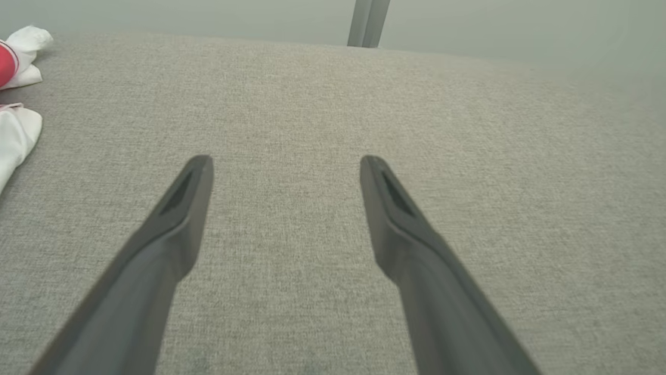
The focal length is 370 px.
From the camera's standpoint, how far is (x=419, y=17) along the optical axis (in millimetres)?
737

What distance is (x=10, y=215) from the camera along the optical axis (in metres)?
0.176

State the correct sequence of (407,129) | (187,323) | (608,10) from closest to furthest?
(187,323) < (407,129) < (608,10)

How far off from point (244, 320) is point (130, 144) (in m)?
0.143

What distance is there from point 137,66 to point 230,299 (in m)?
0.247

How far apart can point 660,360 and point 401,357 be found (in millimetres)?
132

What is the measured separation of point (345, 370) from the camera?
0.168m

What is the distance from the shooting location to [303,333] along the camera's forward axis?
173mm

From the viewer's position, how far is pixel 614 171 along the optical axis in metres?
0.306

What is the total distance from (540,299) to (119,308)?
8.27 inches

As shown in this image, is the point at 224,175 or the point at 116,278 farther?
the point at 224,175

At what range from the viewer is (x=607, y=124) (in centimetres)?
36.8

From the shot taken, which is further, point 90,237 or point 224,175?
point 224,175

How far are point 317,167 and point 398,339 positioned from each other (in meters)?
0.111

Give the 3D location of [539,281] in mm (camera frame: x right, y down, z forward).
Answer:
(108, 49, 218)

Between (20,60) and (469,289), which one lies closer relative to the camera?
(469,289)

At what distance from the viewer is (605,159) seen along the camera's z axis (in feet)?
1.040

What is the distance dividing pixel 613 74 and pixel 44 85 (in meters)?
0.639

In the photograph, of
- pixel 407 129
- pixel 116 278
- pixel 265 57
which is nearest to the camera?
pixel 116 278

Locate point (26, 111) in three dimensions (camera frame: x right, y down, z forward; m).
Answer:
(-0.213, -0.051, 0.220)

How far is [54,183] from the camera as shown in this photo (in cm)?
19.5

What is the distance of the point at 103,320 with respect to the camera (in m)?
0.059

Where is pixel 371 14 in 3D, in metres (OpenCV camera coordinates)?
(0.077, -0.341, 0.715)
